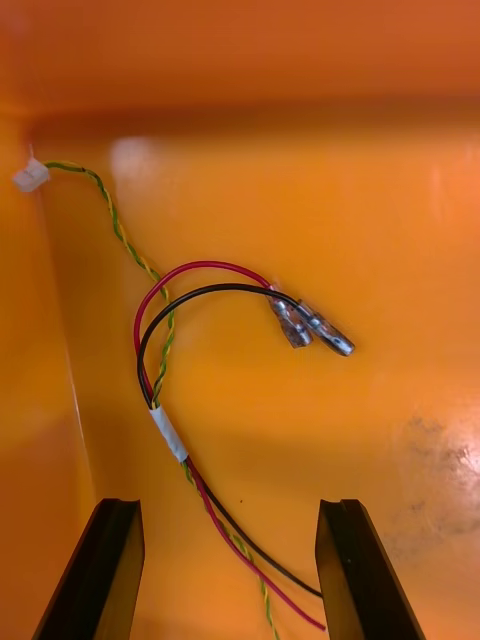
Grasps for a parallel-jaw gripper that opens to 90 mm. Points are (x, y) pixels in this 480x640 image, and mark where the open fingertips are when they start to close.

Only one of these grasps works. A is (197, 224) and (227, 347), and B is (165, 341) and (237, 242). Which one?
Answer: A

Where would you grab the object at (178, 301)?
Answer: [[166, 262], [206, 333]]

